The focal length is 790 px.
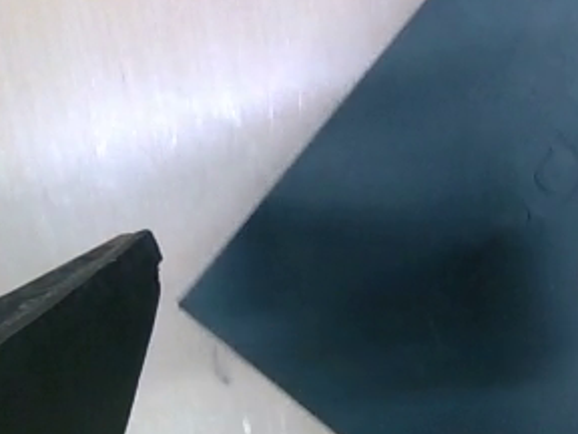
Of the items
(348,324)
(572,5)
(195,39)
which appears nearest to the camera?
(572,5)

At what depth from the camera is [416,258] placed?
0.183 m

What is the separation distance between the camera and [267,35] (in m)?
0.205

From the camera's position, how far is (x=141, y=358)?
14.9cm

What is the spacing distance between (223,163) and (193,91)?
2.1 centimetres

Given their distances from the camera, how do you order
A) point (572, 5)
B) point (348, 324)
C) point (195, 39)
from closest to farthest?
point (572, 5)
point (348, 324)
point (195, 39)

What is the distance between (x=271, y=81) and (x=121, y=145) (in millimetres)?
44

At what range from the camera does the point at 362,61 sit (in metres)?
0.202

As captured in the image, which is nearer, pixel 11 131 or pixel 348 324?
pixel 348 324

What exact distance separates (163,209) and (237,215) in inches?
0.79

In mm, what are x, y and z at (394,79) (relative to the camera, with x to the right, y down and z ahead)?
(24, -31, 176)

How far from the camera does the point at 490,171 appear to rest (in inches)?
6.94

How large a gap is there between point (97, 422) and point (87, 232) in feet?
0.327

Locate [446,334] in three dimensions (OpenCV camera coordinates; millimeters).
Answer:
(37, 28, 184)

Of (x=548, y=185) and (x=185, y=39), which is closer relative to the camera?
(x=548, y=185)

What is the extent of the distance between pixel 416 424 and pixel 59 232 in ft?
0.353

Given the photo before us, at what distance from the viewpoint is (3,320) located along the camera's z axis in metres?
0.106

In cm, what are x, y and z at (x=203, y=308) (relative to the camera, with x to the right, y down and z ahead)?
(-2.0, 2.2, 19.5)

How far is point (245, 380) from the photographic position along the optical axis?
21.9 cm

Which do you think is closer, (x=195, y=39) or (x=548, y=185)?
(x=548, y=185)

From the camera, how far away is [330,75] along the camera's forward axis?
20.4 cm

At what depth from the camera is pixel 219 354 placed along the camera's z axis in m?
0.219

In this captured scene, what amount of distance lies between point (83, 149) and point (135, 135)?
1.5cm
